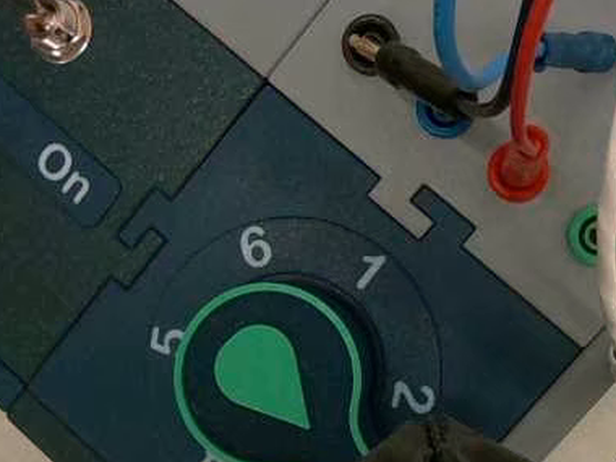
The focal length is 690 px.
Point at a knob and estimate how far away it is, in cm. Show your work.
Location: (269, 381)
Edge pixels: (176, 366), (365, 394)
Apparent span = sqrt((365 - 176)^2 + (394 - 366)^2) = 191 px
Actual span: about 4.2 cm
Depth = focal length * actual span / apparent span = 690 * 4.2 / 191 = 15.2 cm
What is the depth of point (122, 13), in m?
0.168
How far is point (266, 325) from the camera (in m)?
0.148
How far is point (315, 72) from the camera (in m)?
0.163
